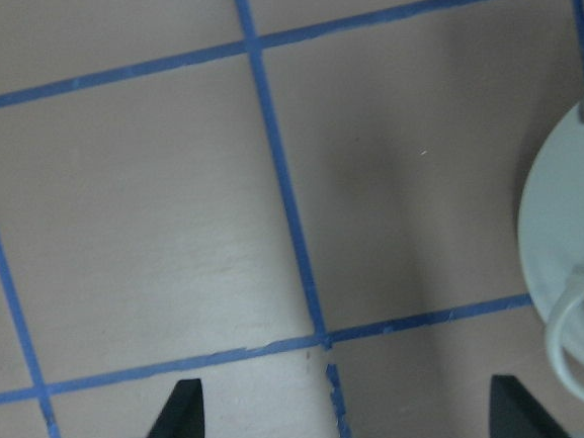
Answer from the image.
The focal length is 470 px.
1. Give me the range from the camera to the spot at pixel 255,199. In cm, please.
around 36.7 cm
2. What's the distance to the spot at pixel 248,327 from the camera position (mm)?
around 378 mm
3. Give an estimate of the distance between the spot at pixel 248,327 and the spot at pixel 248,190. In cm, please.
around 11.0 cm
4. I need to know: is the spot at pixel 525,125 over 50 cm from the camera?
nope
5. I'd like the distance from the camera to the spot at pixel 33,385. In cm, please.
around 39.2 cm
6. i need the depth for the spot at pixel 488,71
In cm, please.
around 34.7 cm
